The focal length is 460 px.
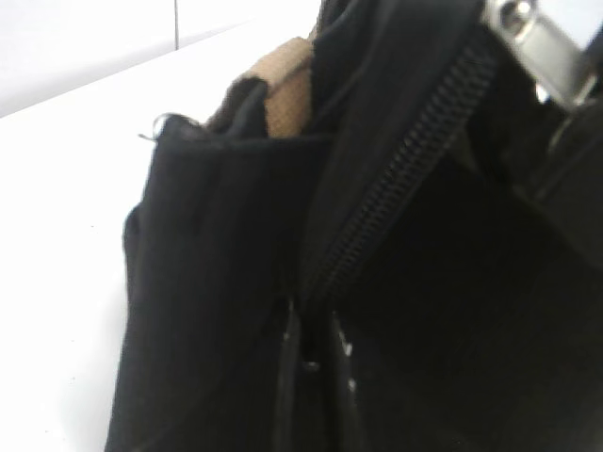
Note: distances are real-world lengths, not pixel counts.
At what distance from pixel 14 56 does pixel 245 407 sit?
0.435 m

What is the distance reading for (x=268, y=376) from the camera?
0.081 m

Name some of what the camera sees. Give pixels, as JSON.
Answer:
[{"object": "zipper", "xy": [405, 160]}]

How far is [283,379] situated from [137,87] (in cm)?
38.3

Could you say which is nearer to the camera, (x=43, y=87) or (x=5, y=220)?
(x=5, y=220)

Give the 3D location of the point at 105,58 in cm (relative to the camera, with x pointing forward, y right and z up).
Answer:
(47.6, -20.3, 15.8)

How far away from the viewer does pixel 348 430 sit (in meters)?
0.066

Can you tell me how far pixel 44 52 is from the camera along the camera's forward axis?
0.419 metres

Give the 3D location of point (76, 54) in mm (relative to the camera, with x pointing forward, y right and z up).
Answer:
(447, -218, 152)

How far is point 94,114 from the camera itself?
1.223ft

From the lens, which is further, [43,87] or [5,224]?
[43,87]

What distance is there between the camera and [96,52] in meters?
0.463

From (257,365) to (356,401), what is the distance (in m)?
0.021

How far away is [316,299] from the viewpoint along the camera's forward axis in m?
0.104

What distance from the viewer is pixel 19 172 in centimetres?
31.4

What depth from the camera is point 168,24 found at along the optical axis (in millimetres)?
522

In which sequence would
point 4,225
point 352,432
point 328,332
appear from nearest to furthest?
point 352,432, point 328,332, point 4,225
